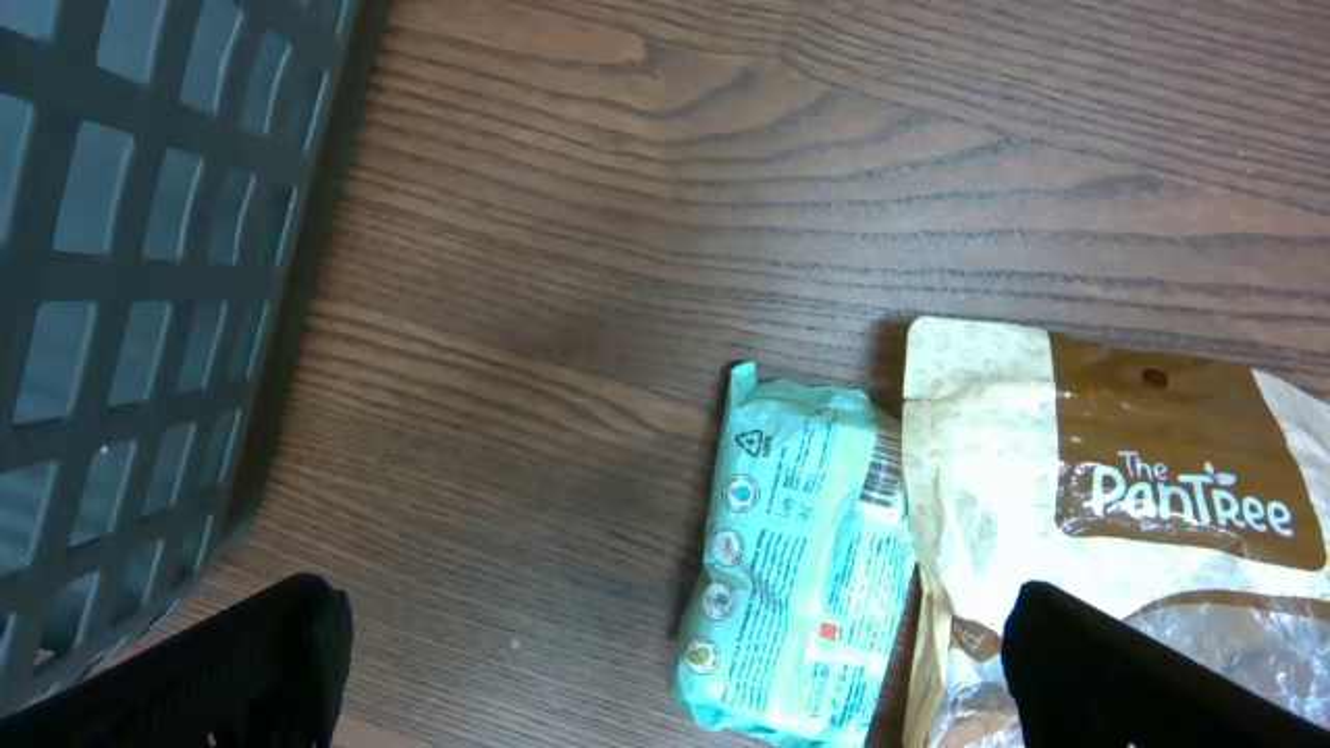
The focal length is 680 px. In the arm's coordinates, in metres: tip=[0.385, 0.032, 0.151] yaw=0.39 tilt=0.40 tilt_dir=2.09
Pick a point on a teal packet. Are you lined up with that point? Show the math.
Teal packet: pixel (792, 620)
Where the gripper would land: (689, 442)
Gap right in the image ≈ 0.036 m
Gap up in the image ≈ -0.055 m
Image right, in the arm's axes = (cos(yaw), sin(yaw)) = (cos(0.39), sin(0.39)) = (0.925, 0.380)
Image up, in the arm's axes = (-sin(yaw), cos(yaw)) = (-0.380, 0.925)
Move = gap right * image right + gap up * image up = 0.036 * (0.925, 0.380) + (-0.055) * (-0.380, 0.925) = (0.054, -0.037) m
Goal = tip + move = (0.385, 0.032) + (0.054, -0.037) = (0.439, -0.005) m
Distance to move = sqrt(0.054^2 + (-0.037)^2) = 0.065 m
Lined up (within 0.02 m)? 0.065 >= 0.02, so no
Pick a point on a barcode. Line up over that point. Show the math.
Barcode: pixel (884, 495)
Where the gripper would land: (689, 442)
Gap right in the image ≈ 0.067 m
Gap up in the image ≈ -0.013 m
Image right, in the arm's axes = (cos(yaw), sin(yaw)) = (cos(0.39), sin(0.39)) = (0.925, 0.380)
Image up, in the arm's axes = (-sin(yaw), cos(yaw)) = (-0.380, 0.925)
Move = gap right * image right + gap up * image up = 0.067 * (0.925, 0.380) + (-0.013) * (-0.380, 0.925) = (0.067, 0.013) m
Goal = tip + move = (0.385, 0.032) + (0.067, 0.013) = (0.452, 0.045) m
Distance to move = sqrt(0.067^2 + 0.013^2) = 0.068 m
Lined up to begin with (within 0.02 m)? 0.068 >= 0.02, so no
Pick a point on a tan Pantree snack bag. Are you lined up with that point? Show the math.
Tan Pantree snack bag: pixel (1119, 468)
Where the gripper would land: (689, 442)
Gap right in the image ≈ 0.125 m
Gap up in the image ≈ 0.003 m
Image right, in the arm's axes = (cos(yaw), sin(yaw)) = (cos(0.39), sin(0.39)) = (0.925, 0.380)
Image up, in the arm's axes = (-sin(yaw), cos(yaw)) = (-0.380, 0.925)
Move = gap right * image right + gap up * image up = 0.125 * (0.925, 0.380) + 0.003 * (-0.380, 0.925) = (0.114, 0.050) m
Goal = tip + move = (0.385, 0.032) + (0.114, 0.050) = (0.499, 0.082) m
Distance to move = sqrt(0.114^2 + 0.050^2) = 0.124 m
Lined up (within 0.02 m)? 0.124 >= 0.02, so no
